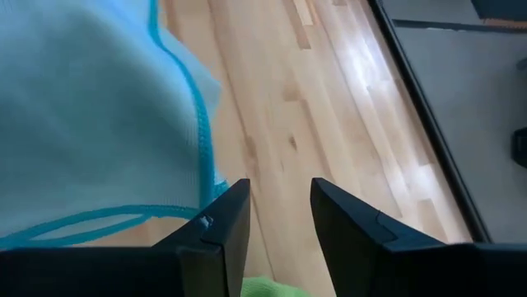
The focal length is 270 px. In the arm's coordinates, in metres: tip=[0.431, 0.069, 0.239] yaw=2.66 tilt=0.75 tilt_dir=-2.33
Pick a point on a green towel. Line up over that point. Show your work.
Green towel: pixel (255, 285)
Going straight down, the gripper lands at: (221, 230)
Error right in the image ≈ 0.022 m
Error up in the image ≈ -0.051 m
Image right, in the arm's axes = (cos(yaw), sin(yaw)) = (cos(2.66), sin(2.66)) = (-0.886, 0.463)
Image up, in the arm's axes = (-sin(yaw), cos(yaw)) = (-0.463, -0.886)
Move = error right · image right + error up · image up = 0.022 · (-0.886, 0.463) + (-0.051) · (-0.463, -0.886) = (0.004, 0.055) m
Target = tip + move = (0.431, 0.069) + (0.004, 0.055) = (0.435, 0.124) m
Distance to move = √(0.004² + 0.055²) = 0.055 m
Already lined up (within 0.02 m)? 0.055 ≥ 0.02, so no
